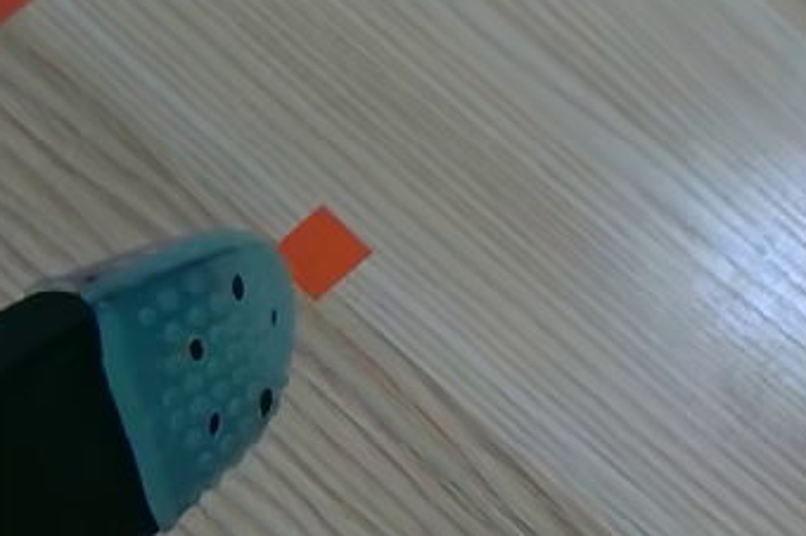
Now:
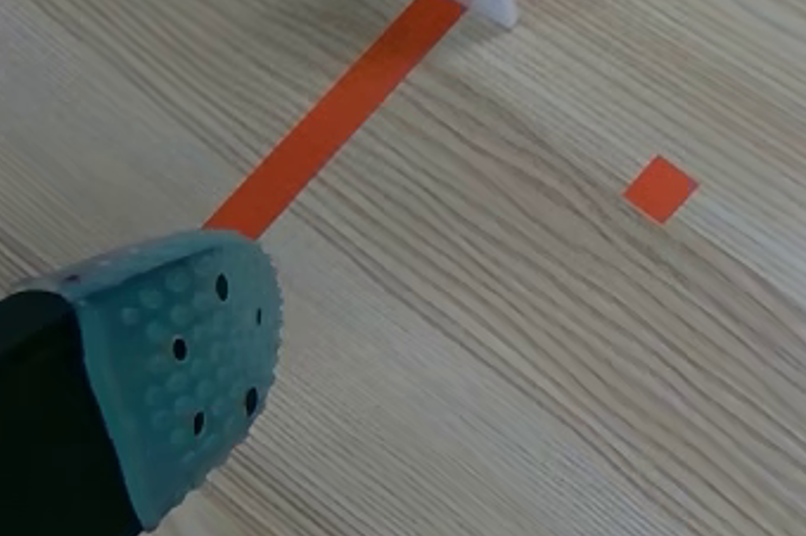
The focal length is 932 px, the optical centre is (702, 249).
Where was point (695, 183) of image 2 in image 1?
[367, 250]
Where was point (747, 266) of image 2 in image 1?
[420, 367]
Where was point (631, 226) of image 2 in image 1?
hidden
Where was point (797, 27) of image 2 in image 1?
[530, 58]
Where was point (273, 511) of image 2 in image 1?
out of view
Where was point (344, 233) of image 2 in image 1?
out of view
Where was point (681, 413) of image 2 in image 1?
out of view
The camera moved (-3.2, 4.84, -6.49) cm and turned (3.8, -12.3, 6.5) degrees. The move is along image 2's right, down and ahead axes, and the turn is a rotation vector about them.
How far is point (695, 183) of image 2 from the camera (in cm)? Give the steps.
Same point in image 1: (367, 250)
Lens distortion: small
With the camera's turn undone = (367, 250) rotated by (-3.8, 12.3, -6.5) degrees = (584, 336)
Disparity in y = 336 - 183 = 153 px
Pixels from centre = 336 - 249 = 87 px
Depth = (focal length × move down - pixels from centre × move ahead) / disparity = (932 × 4.84 - 87 × (-6.49)) / 153 = (4510.88 - (-564.63)) / 153 = 5075.51 / 153 = 33.2 cm
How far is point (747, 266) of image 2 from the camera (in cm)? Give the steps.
Same point in image 1: (420, 367)
Lens distortion: small
With the camera's turn undone = (420, 367) rotated by (-3.8, 12.3, -6.5) degrees = (644, 444)
Disparity in y = 444 - 266 = 178 px
Pixels from centre = 444 - 249 = 195 px
Depth = (focal length × move down - pixels from centre × move ahead) / disparity = (932 × 4.84 - 195 × (-6.49)) / 178 = (4510.88 - (-1265.55)) / 178 = 5776.43 / 178 = 32.5 cm
